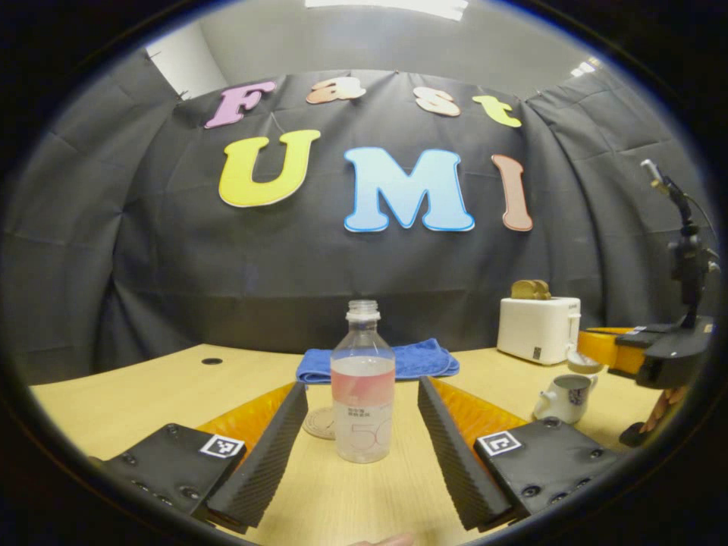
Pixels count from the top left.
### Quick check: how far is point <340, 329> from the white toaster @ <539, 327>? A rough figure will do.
Approx. 0.52 m.

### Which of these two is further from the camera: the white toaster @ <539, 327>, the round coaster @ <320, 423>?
The white toaster.

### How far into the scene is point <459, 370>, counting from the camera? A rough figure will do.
Approx. 0.47 m.

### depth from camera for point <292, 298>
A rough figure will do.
Approx. 0.65 m.

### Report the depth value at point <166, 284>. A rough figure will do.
Approx. 0.65 m.

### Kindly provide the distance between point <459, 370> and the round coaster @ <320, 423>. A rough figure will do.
Approx. 0.34 m.

